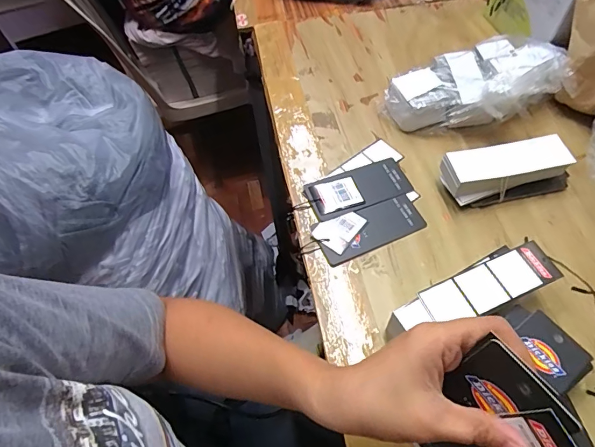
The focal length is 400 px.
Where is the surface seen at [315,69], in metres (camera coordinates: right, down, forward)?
(0.024, -0.205, 0.533)

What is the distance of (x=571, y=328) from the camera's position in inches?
13.79

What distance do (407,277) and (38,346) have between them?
296mm

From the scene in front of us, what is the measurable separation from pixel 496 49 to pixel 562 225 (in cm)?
20.8

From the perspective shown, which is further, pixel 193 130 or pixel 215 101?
pixel 193 130

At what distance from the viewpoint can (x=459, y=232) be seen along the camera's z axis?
0.40 metres

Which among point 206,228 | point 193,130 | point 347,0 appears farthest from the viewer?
point 193,130

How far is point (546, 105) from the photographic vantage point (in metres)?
0.48

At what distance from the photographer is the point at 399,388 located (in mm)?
211

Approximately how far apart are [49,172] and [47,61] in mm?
257

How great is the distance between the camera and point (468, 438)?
203 mm

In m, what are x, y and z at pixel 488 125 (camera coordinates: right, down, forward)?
(0.225, -0.116, 0.472)

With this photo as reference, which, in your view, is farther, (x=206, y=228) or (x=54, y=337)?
(x=206, y=228)

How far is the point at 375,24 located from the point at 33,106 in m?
0.56

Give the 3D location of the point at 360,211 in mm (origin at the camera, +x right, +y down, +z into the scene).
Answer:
(65, -12, 413)

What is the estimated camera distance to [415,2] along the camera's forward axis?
62.1 cm

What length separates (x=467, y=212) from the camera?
0.42 m

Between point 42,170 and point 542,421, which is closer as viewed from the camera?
point 542,421

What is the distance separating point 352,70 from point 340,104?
6.6 cm

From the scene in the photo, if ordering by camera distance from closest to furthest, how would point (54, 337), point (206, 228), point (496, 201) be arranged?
point (54, 337) < point (496, 201) < point (206, 228)

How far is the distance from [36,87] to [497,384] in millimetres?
741

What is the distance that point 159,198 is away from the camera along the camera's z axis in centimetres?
66.8

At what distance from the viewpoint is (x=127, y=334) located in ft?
0.95
